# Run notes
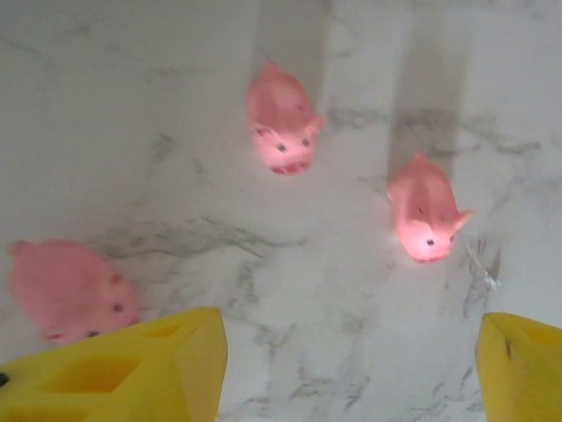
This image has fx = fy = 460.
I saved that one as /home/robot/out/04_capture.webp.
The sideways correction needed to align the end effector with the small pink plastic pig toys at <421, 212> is 0.029 m to the right.
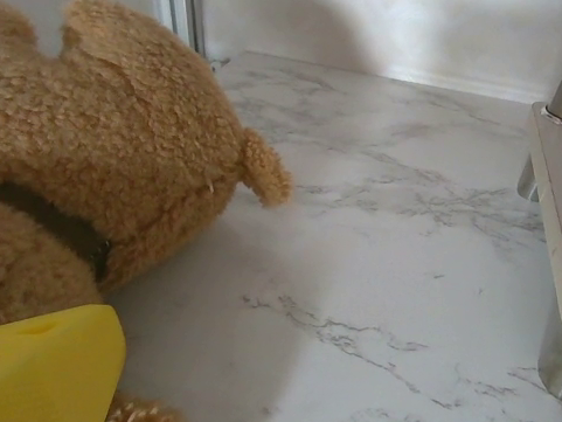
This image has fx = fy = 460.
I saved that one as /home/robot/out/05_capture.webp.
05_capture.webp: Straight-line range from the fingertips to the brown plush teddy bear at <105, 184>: 0.134 m.
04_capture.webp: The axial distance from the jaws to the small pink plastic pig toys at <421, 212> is 0.106 m.
